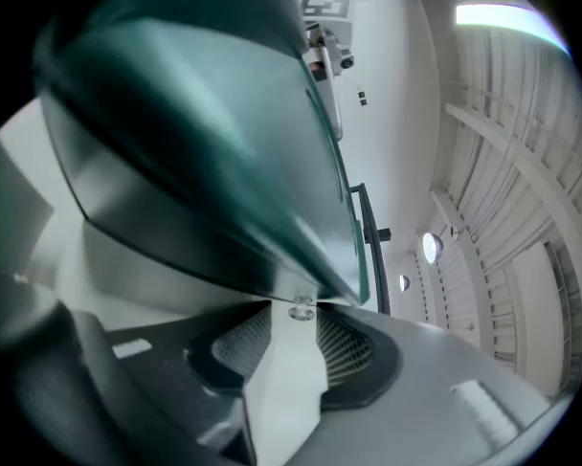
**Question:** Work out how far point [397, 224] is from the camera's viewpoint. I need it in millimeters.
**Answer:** 2999 mm

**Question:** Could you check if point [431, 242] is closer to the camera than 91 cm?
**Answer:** No

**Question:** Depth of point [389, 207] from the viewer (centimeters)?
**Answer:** 265.2 cm

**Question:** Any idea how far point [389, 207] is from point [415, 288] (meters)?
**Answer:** 2.991 m

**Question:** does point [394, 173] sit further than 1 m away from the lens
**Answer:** Yes

